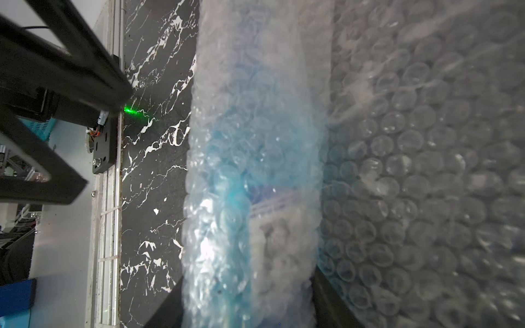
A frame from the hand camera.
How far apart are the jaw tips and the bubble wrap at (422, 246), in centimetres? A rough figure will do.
8 cm.
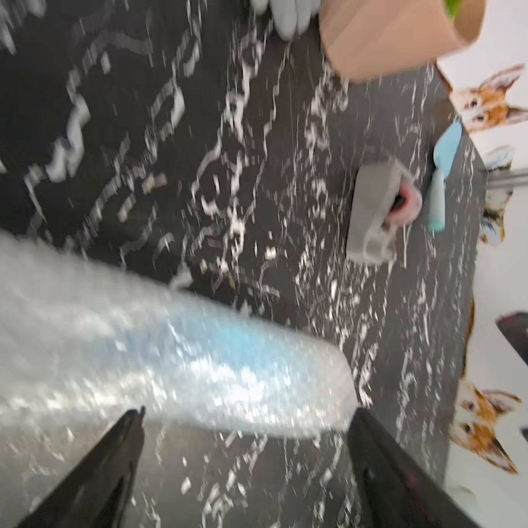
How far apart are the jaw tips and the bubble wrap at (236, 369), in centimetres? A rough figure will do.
11 cm.
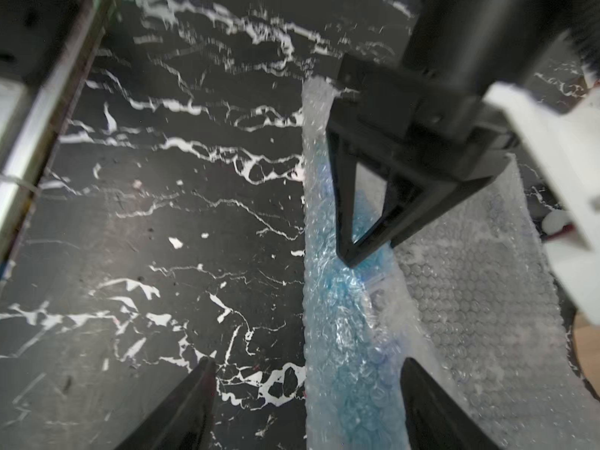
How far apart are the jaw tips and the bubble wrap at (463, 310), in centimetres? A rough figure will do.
22 cm.
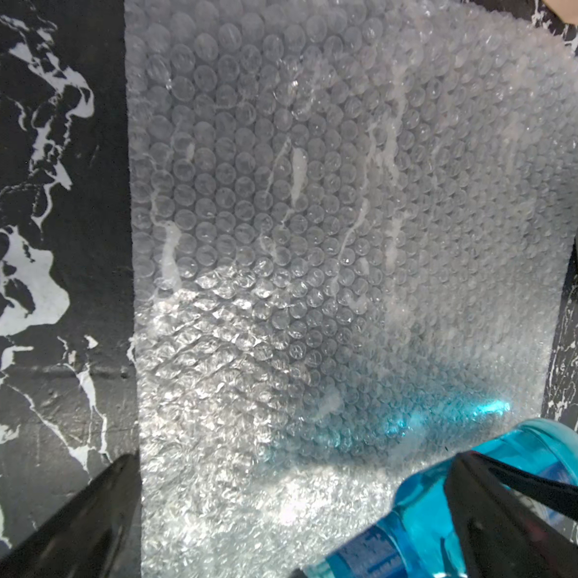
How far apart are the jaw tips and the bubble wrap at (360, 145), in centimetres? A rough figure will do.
15 cm.
